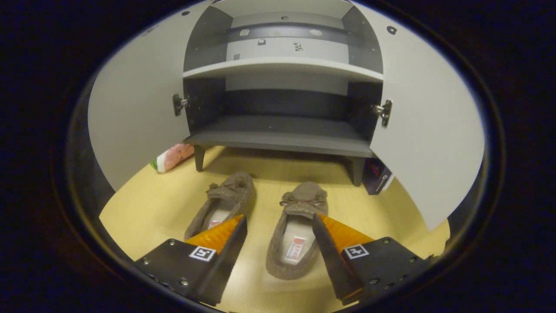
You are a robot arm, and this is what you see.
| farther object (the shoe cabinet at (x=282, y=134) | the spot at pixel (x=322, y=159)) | The spot at pixel (x=322, y=159) |
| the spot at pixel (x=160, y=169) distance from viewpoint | 338 mm |
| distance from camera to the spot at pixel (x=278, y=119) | 453 mm |
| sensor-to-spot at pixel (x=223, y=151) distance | 488 mm |
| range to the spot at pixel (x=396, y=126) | 179 mm |
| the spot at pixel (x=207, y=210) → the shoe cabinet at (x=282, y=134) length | 246 mm |
